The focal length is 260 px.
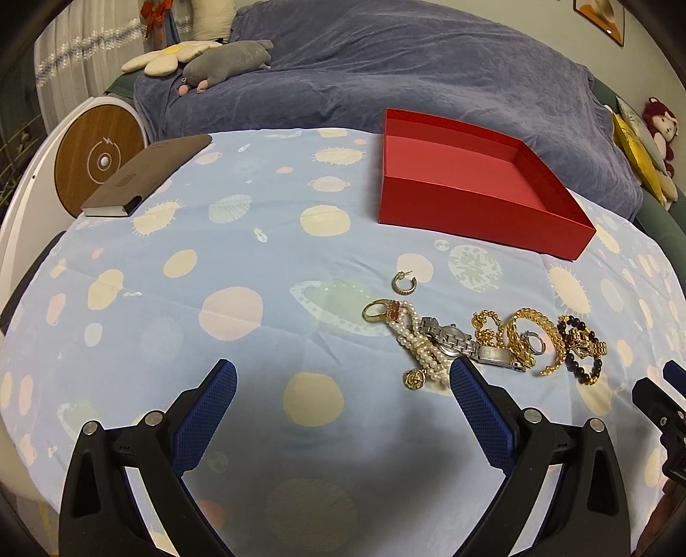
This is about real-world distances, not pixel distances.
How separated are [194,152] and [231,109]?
22.26 inches

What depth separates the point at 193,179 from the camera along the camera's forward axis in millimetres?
285

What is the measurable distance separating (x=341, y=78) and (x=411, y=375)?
0.985m

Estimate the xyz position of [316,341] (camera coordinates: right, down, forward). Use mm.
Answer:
(-17, 33, 163)

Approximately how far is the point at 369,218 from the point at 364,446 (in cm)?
18.7

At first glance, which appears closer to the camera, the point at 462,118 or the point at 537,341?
the point at 537,341

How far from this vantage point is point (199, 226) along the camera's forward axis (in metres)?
0.227

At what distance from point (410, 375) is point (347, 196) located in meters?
0.184

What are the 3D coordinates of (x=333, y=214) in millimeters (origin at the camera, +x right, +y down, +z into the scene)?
(-10, -68, 238)

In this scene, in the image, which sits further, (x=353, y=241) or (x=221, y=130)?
(x=221, y=130)

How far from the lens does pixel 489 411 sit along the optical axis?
72 mm

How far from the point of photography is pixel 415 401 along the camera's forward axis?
0.462ft

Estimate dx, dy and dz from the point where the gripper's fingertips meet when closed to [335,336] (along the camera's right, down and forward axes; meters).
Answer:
(-0.006, -0.004, 0.035)

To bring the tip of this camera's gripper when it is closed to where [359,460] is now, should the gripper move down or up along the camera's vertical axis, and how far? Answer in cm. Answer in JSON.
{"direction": "down", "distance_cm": 5.7}

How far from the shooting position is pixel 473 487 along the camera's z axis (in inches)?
4.16

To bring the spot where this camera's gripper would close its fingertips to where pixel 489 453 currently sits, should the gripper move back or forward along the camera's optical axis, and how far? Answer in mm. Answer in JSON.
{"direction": "back", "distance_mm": 64}

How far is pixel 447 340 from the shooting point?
0.160 metres

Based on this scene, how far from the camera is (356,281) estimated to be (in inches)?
7.56

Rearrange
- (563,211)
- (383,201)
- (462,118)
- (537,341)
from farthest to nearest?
(462,118), (563,211), (383,201), (537,341)

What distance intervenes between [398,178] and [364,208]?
59mm

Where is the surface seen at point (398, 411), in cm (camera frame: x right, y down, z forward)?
(3.1, 7.0, 13.7)

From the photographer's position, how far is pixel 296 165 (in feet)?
0.980

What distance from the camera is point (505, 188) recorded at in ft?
0.977

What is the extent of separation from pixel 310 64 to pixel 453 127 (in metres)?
0.952

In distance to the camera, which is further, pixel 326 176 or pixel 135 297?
pixel 326 176

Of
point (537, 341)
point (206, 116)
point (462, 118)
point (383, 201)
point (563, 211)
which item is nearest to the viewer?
point (537, 341)

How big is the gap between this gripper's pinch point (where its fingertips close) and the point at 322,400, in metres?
0.033
